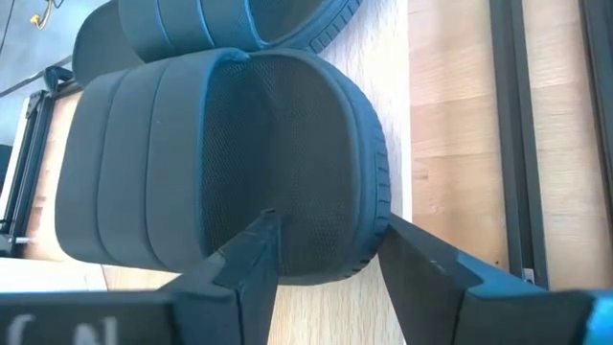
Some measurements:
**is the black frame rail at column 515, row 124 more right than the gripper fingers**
Yes.

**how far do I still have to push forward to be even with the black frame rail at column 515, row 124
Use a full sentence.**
The approach-axis offset between the TCP and the black frame rail at column 515, row 124 is 5.0 in.

